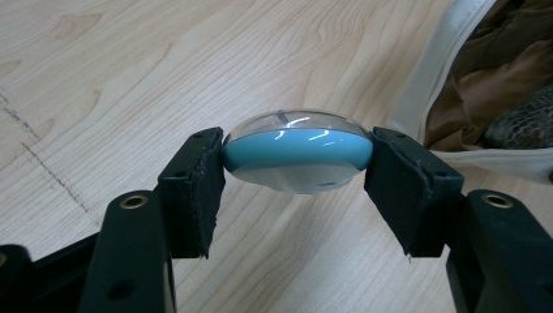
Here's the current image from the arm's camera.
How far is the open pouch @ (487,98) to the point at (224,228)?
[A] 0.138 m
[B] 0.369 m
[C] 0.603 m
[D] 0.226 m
D
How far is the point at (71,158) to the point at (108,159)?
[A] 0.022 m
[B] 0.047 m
A
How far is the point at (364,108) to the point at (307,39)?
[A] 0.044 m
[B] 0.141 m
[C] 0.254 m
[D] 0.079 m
D
